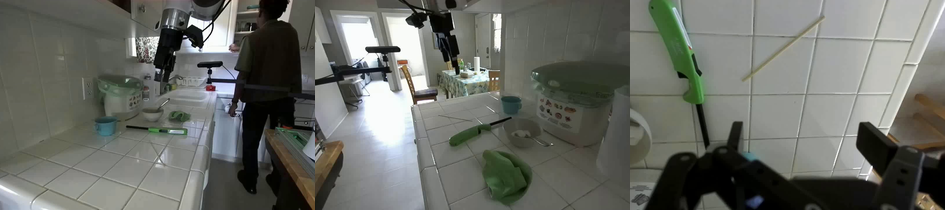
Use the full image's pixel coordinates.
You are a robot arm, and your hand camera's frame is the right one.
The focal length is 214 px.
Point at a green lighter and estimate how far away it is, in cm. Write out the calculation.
Pixel: (682, 55)
Opposite edges: (677, 74), (697, 66)
Size in the image = √((697 - 677)² + (74 - 66)²) = 22 px
Physical size ≈ 3.7 cm
Depth = focal length × physical size / size in the image = 214 × 3.7 / 22 = 36.0 cm
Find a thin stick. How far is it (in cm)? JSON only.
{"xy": [783, 49], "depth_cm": 38.2}
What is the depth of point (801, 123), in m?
0.470
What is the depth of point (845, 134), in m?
0.503
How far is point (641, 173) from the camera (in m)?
0.455
